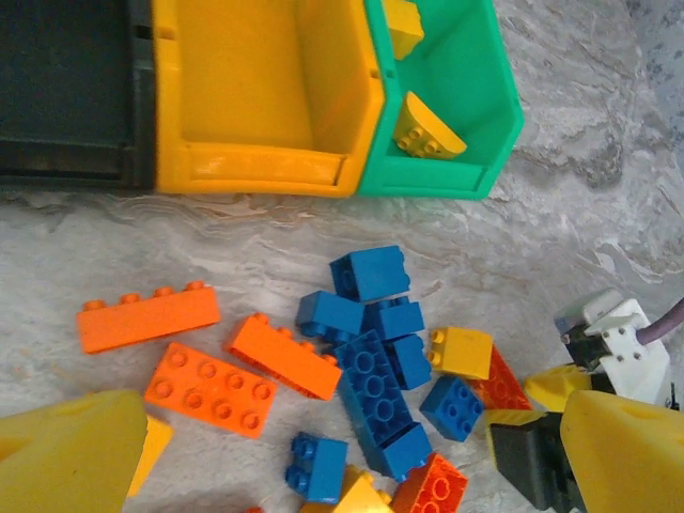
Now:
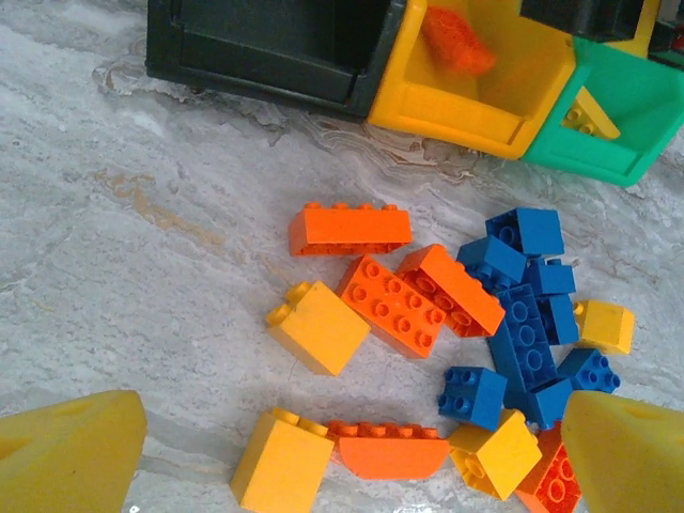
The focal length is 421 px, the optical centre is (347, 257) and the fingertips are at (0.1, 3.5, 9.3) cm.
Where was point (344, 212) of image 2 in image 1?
[132, 306]
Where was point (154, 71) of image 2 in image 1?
out of view
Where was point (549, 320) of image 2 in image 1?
[397, 364]
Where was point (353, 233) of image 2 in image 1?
[144, 328]
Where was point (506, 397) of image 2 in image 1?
[353, 459]
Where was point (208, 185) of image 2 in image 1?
out of view
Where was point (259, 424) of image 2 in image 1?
out of view
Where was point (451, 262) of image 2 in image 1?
[272, 331]
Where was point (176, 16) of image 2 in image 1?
out of view
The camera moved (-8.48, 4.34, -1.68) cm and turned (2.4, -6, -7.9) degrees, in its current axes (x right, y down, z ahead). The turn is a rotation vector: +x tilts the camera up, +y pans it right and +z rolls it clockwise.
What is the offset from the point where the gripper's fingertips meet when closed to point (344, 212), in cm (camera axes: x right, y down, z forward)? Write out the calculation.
Match in image 1: (132, 306)
Lens distortion: small
Corrected for the turn = (132, 306) rotated by (-2.4, 6, 7.9) degrees = (178, 295)
Shift in x = 178 - 344 = -166 px
Pixels from centre = 178 - 347 = -169 px
Depth = (focal length × move right - pixels from centre × move ahead) / shift = (421 × (-8.48) - (-169) × (-1.68)) / (-166) = (-3570.08 - 283.92) / (-166) = -3854 / (-166) = 23.2 cm
Right of the camera = (x - centre x) × depth / focal length = (344 - 347) × 23.2 / 421 = -0.2 cm
Down from the camera = (y - centre y) × depth / focal length = (212 - 257) × 23.2 / 421 = -2.5 cm
Offset = (right, down, depth) - fingertips = (-0.2, -2.5, 23.2) - (0.1, 3.5, 9.3) = (-0.3, -6.0, 13.9) cm
Is that point where the fingertips would close? no
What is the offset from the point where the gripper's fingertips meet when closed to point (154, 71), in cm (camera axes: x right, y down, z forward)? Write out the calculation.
Match in image 1: out of view, so can't triangulate
Depth by eye ≈ 20.7 cm
Right of the camera ≈ -9.6 cm
Down from the camera ≈ -9.3 cm
Offset = (right, down, depth) - fingertips = (-9.6, -9.3, 20.7) - (0.1, 3.5, 9.3) = (-9.7, -12.8, 11.4) cm
Is that point where the fingertips would close? no
